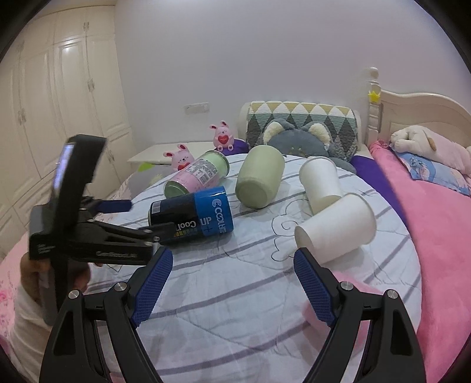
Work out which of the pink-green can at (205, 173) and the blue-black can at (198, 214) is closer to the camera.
The blue-black can.

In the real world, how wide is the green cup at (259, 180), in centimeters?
6.8 cm.

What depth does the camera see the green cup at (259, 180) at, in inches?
10.4 in.

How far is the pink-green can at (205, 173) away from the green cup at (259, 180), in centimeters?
9.6 cm.

